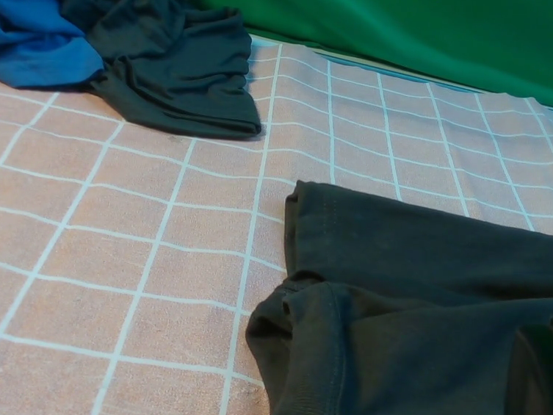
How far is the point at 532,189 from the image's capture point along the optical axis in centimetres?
50.0

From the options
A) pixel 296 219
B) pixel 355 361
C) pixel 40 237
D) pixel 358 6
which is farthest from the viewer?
pixel 358 6

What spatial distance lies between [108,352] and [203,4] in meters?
0.448

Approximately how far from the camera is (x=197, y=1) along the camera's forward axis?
65.1 cm

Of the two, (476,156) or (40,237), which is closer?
(40,237)

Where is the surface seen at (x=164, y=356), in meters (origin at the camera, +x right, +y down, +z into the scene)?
(-0.048, 0.064, 0.290)

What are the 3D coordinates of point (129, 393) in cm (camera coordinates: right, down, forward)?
(-5.9, 7.5, 27.1)

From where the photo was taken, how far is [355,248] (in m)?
0.369

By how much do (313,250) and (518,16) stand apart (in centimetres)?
40.4

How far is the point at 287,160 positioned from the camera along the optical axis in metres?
0.451

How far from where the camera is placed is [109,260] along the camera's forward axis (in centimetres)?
33.3

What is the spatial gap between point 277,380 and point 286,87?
323 mm

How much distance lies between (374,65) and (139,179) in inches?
13.09

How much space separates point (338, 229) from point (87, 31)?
25.6 centimetres

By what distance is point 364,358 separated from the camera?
0.271 metres

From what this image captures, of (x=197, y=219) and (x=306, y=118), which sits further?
(x=306, y=118)

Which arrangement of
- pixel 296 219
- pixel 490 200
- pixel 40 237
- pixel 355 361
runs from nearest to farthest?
pixel 355 361 → pixel 40 237 → pixel 296 219 → pixel 490 200

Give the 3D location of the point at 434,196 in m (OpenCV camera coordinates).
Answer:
(0.111, -0.008, 0.460)

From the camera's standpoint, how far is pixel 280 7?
644 mm

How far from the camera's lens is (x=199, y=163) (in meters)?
0.424

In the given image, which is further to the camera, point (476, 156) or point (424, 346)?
point (476, 156)

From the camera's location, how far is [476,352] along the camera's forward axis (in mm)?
287

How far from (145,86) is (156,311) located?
20.3 centimetres
